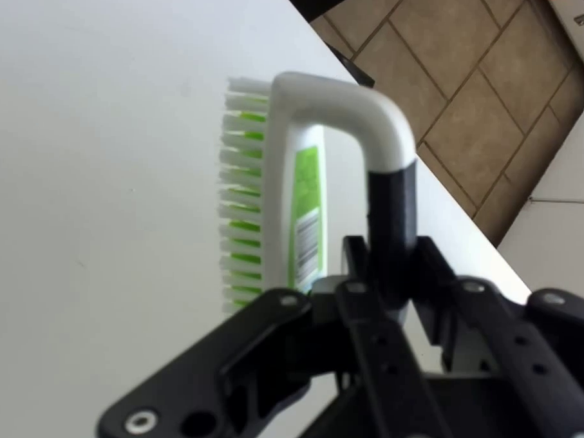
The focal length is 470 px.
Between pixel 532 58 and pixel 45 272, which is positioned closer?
pixel 45 272

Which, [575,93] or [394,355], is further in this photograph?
[575,93]

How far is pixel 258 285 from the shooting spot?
177mm

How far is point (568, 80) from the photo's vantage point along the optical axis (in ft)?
5.13

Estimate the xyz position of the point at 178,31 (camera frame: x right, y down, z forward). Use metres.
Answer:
(-0.076, -0.124, 0.314)

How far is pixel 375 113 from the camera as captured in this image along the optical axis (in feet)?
0.47

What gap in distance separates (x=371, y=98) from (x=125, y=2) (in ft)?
0.74

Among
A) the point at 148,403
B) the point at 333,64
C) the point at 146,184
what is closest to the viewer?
the point at 148,403

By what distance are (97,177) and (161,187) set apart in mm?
40

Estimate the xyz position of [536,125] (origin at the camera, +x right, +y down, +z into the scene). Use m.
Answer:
(0.790, -0.303, 1.511)

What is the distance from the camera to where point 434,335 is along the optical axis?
0.14 metres

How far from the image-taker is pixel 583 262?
116.6cm

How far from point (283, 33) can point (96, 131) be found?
14.9 centimetres

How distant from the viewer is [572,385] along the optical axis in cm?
8.3

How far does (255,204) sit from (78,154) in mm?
179

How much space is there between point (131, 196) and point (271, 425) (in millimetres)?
206

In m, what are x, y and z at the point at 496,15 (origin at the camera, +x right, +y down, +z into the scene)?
(0.618, -0.616, 1.414)

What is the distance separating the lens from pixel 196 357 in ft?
0.33

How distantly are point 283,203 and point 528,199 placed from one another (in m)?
1.51

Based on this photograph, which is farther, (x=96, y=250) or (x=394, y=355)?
(x=96, y=250)

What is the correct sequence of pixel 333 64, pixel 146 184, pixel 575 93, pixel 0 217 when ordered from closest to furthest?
pixel 0 217, pixel 146 184, pixel 333 64, pixel 575 93

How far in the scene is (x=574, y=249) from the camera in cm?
121.1

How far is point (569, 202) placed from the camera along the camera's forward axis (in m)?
1.33
